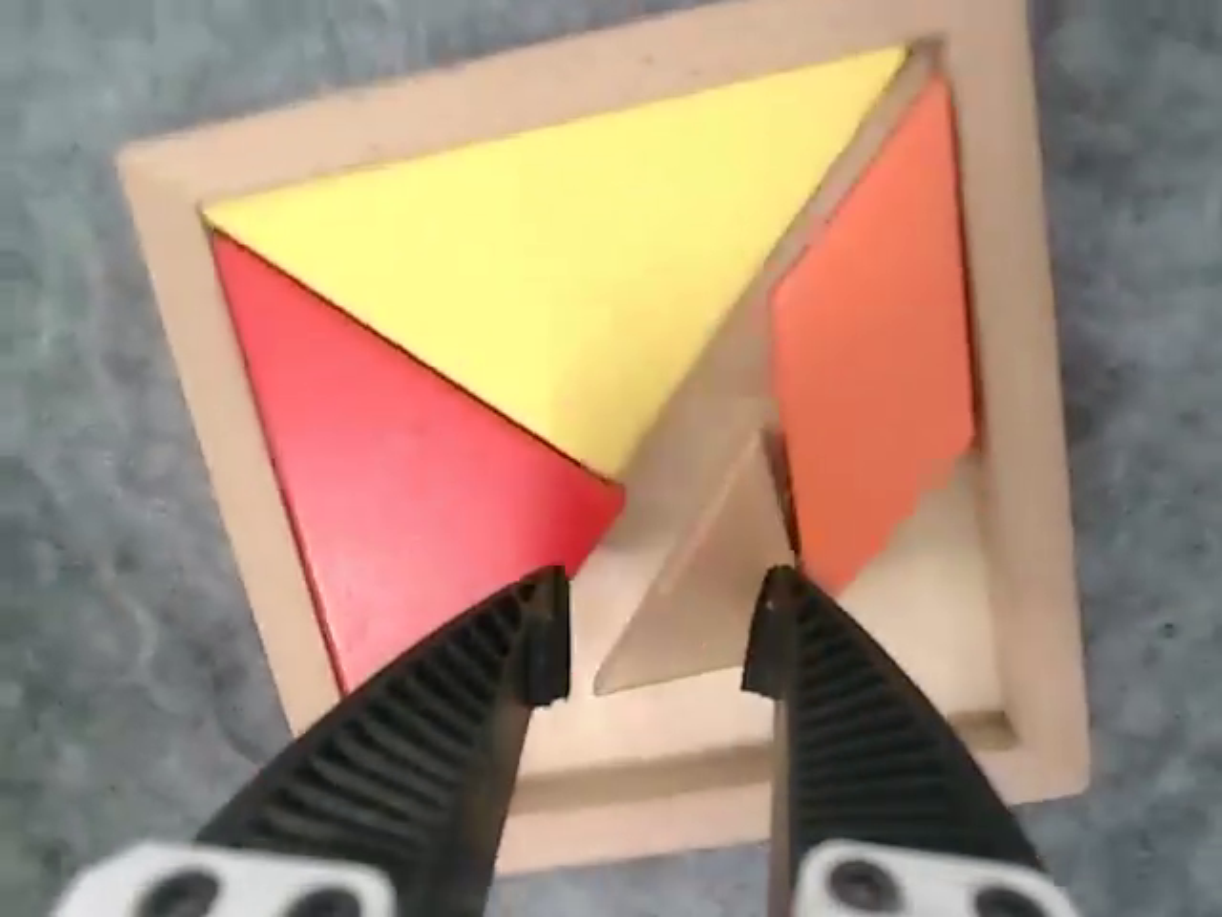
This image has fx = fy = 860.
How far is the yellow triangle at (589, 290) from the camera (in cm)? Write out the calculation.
Physical size ≈ 4.7 cm
Opposite edges: (552, 127), (629, 462)
Size in the image = sqrt((629 - 552)^2 + (462 - 127)^2) = 344 px
Depth = focal length * physical size / size in the image = 860 * 4.7 / 344 = 11.8 cm
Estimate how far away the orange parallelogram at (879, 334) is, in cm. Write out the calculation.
Physical size ≈ 2.6 cm
Opposite edges: (771, 343), (969, 328)
Size in the image = sqrt((969 - 771)^2 + (343 - 328)^2) = 199 px
Depth = focal length * physical size / size in the image = 860 * 2.6 / 199 = 11.2 cm
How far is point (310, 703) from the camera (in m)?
0.136
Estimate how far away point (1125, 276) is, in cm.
12.1
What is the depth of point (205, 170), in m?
0.119
